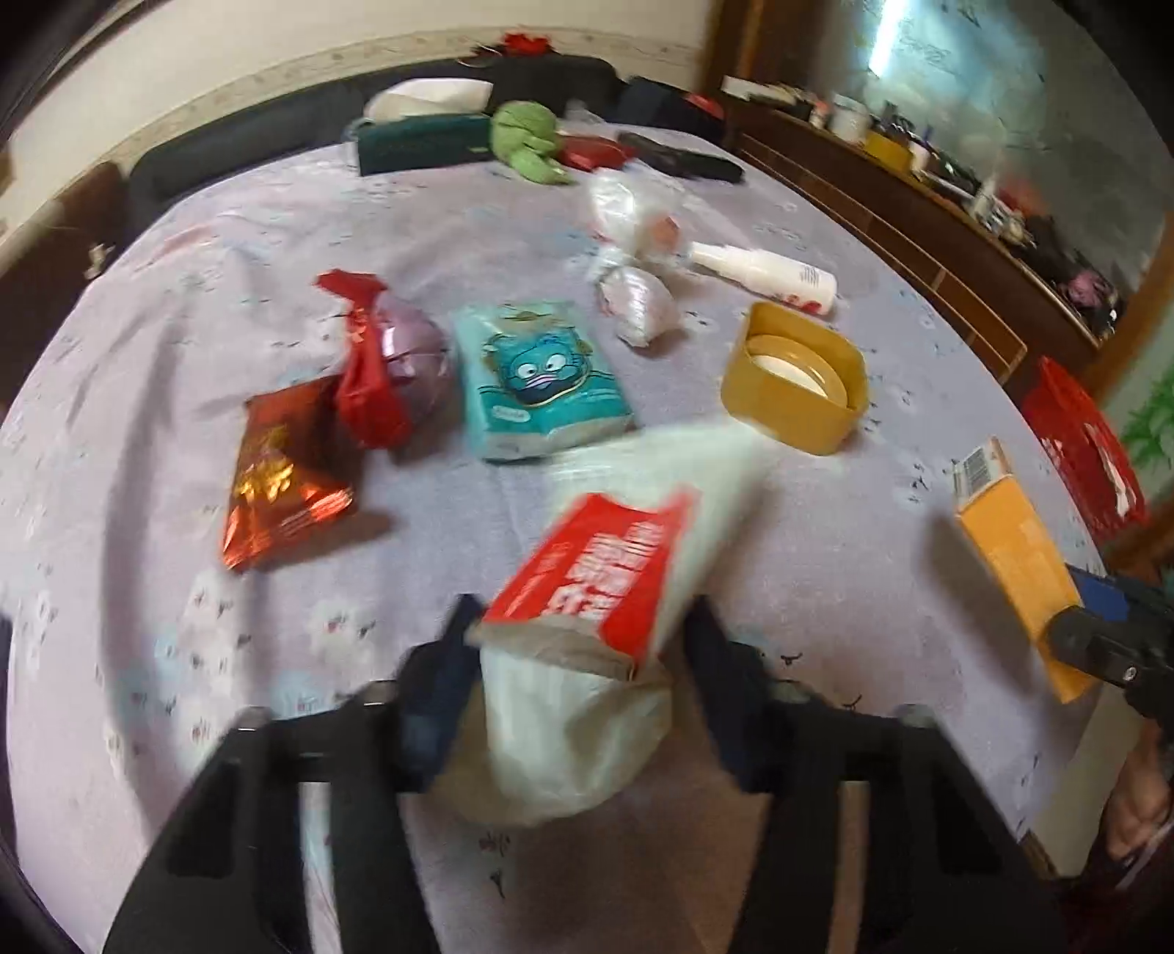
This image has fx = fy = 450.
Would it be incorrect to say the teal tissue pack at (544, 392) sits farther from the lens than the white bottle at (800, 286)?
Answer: yes
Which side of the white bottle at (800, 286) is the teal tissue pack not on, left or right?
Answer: right
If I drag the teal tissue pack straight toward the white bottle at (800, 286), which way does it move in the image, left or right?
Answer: right
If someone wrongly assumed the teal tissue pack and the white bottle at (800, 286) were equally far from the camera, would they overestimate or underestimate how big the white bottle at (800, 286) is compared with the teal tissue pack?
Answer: underestimate
